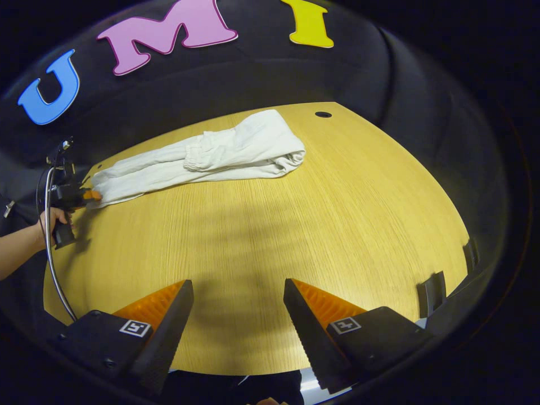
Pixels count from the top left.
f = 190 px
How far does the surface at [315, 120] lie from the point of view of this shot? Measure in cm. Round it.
Roughly 51 centimetres.
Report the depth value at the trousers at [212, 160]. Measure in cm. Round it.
Its depth is about 34 centimetres.
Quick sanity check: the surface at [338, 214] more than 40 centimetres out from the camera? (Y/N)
N
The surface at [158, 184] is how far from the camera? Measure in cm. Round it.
Roughly 36 centimetres from the viewpoint.
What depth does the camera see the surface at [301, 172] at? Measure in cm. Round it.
Approximately 35 centimetres.
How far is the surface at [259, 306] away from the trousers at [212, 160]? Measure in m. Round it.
I get 0.31 metres.
